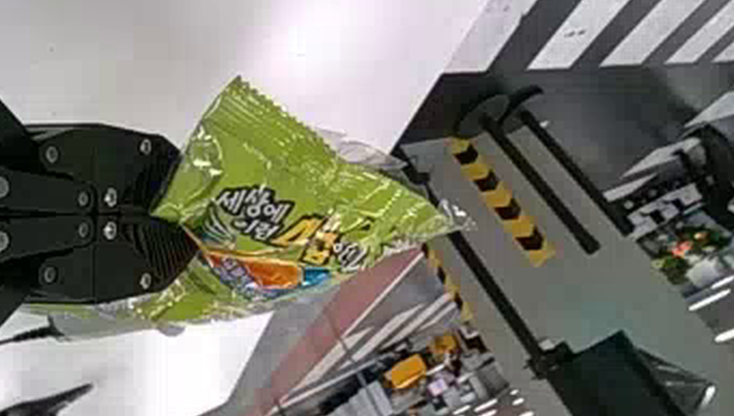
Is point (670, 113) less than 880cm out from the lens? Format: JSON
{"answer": true}
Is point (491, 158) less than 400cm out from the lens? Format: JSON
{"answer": true}
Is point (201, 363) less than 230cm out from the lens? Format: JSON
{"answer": true}
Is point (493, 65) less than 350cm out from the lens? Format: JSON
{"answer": true}
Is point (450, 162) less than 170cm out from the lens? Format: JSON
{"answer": false}
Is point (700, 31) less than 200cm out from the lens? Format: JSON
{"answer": false}
